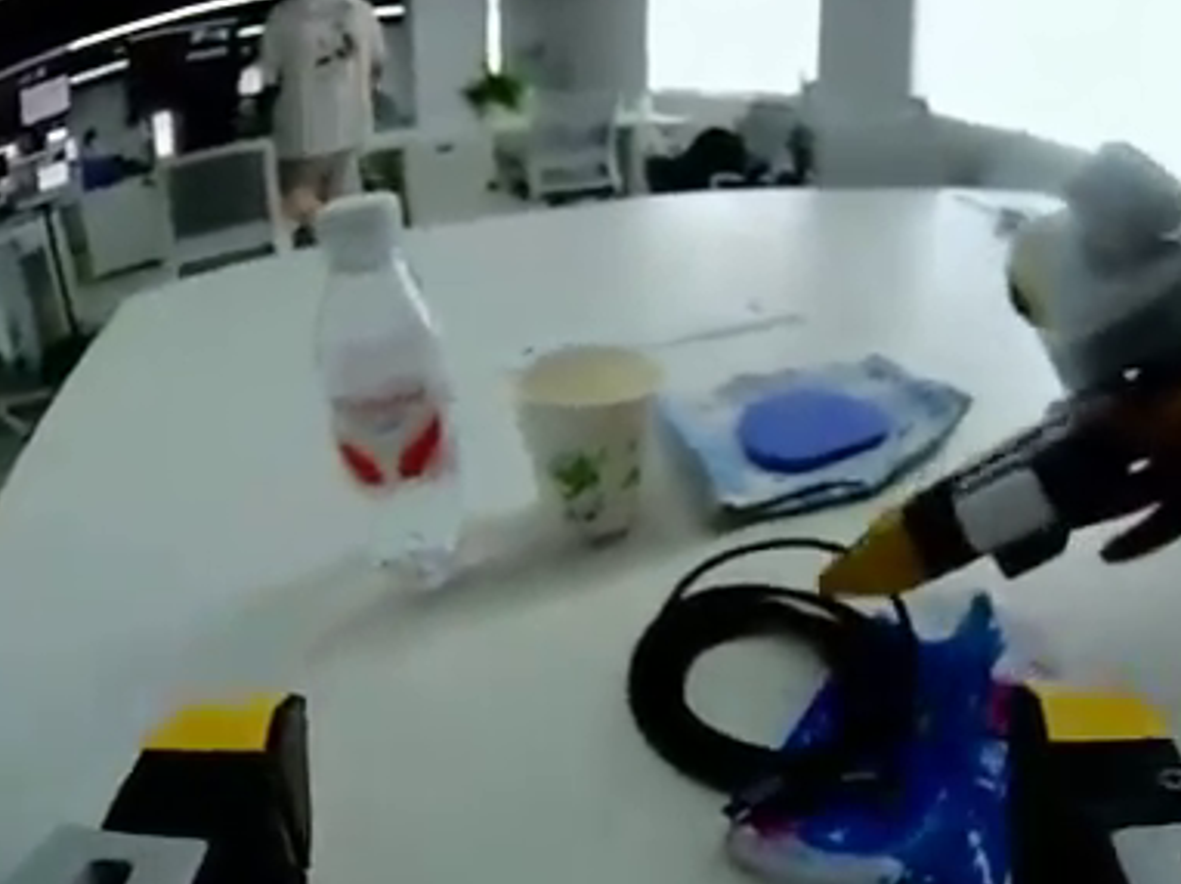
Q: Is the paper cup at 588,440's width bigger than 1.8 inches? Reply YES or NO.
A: YES
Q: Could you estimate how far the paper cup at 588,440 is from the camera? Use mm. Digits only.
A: 294
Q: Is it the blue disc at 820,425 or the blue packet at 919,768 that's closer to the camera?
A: blue packet
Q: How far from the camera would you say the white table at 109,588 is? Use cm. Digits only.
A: 27.0
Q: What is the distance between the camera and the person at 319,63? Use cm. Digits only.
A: 201.3
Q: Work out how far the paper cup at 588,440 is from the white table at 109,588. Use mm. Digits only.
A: 289
